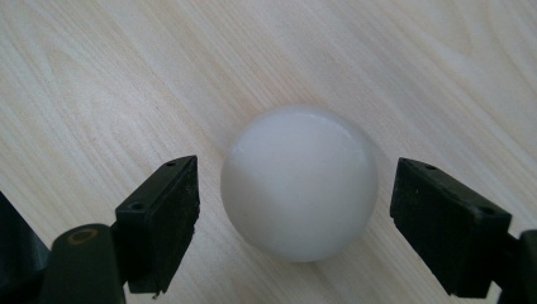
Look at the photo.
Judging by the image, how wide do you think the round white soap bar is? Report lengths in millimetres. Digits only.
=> 63
